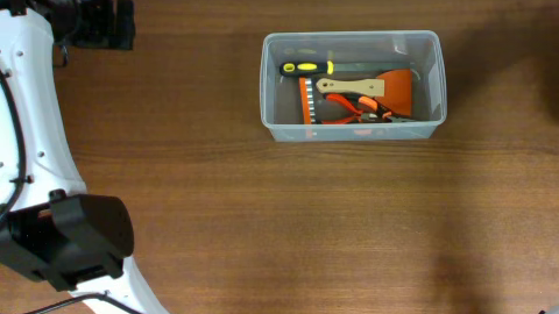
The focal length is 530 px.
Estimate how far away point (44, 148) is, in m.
0.459
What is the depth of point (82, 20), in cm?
63.6
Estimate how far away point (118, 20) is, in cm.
68.0
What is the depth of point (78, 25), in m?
0.631
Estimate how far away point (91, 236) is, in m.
0.472
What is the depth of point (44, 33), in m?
0.501
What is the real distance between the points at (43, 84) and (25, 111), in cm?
3.4
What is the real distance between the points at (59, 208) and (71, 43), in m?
0.289
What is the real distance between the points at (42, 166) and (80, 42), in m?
0.255
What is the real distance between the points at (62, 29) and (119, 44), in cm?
8.3
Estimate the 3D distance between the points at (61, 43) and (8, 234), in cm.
29.7
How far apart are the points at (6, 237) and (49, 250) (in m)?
0.061
